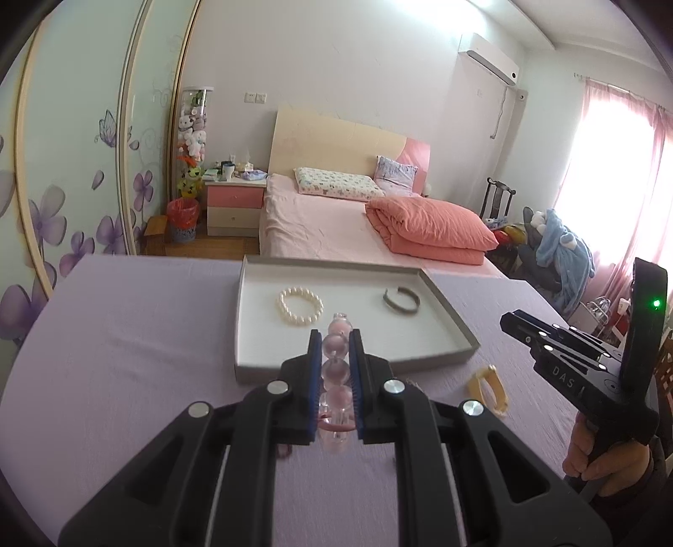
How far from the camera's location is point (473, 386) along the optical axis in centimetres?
27.9

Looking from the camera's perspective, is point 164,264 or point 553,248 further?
point 553,248

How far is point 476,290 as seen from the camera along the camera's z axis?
0.536 m

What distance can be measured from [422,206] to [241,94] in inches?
65.05

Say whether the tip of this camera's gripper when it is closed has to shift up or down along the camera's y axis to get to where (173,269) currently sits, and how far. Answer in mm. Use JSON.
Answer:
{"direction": "up", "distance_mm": 43}

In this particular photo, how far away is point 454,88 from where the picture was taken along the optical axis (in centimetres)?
192.3

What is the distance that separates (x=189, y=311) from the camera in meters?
0.308

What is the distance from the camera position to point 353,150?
2.058 metres

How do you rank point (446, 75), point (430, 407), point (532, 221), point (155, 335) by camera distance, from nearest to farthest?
point (430, 407), point (155, 335), point (532, 221), point (446, 75)

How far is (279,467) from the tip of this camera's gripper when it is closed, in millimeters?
154

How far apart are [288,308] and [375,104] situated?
2239 millimetres

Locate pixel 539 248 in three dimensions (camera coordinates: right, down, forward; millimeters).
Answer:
(1604, -208, 1568)

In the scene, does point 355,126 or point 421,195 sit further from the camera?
point 421,195

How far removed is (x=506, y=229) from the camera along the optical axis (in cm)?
201.9

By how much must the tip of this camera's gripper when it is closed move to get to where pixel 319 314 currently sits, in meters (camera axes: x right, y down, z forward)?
(-0.023, 0.020, 0.226)

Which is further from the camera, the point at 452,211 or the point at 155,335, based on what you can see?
the point at 452,211

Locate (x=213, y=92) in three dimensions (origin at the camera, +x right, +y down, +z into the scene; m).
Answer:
(-0.976, -1.457, 1.516)

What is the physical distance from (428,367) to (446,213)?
1212 mm

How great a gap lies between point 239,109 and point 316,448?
222.7cm

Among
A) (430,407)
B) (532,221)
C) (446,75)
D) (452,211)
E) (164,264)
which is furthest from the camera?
(446,75)

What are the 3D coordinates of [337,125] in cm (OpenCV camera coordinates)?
(1.1, -125.0, 191.1)

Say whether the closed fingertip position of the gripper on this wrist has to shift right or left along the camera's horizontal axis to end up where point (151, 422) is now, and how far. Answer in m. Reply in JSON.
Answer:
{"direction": "left", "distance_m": 0.179}

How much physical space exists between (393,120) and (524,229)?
1.561 meters

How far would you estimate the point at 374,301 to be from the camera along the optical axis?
0.416m

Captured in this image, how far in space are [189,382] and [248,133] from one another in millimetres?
2110

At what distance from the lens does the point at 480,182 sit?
2656 mm

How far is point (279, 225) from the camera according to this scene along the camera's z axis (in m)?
1.292
